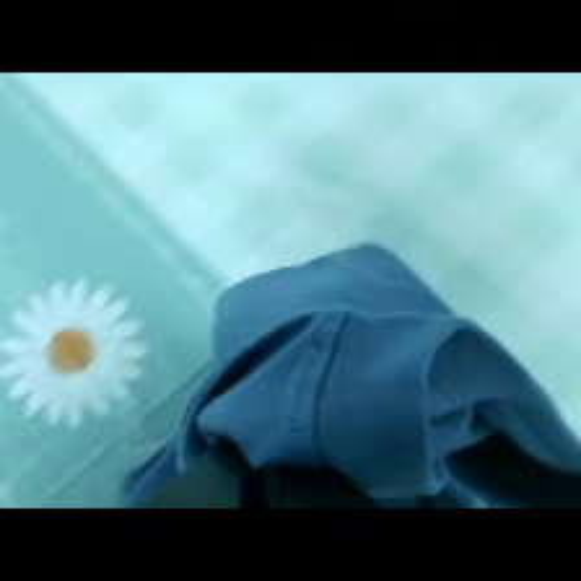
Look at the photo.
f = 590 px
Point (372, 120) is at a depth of 52 centimeters.
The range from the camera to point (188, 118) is 53 centimeters.
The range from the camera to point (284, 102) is 53 centimeters.
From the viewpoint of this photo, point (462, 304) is 46 centimeters away.
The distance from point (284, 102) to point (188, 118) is 9 centimeters.
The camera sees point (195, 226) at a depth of 51 centimeters.
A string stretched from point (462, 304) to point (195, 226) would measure 23 centimeters.
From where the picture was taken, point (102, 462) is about 47 centimeters away.
